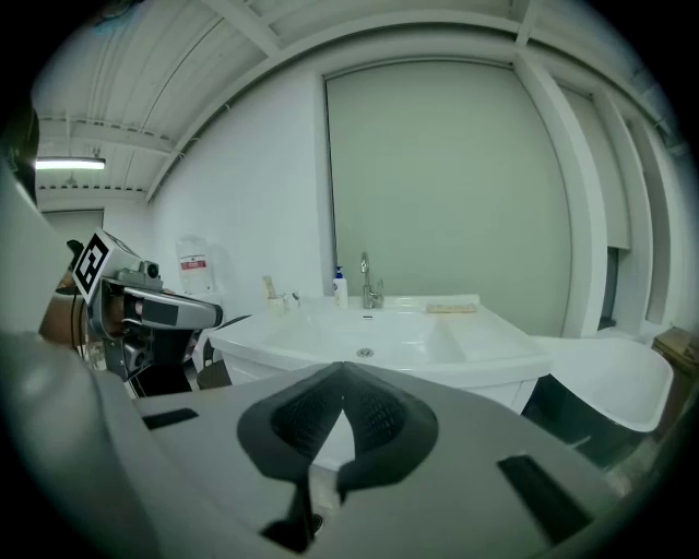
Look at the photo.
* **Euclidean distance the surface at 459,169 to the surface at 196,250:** 198 centimeters
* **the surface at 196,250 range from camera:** 111 centimeters
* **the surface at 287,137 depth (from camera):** 79 centimeters
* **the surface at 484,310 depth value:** 56 centimeters
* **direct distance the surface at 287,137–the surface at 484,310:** 139 centimeters
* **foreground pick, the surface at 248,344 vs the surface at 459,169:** the surface at 248,344
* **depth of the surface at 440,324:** 56 centimeters
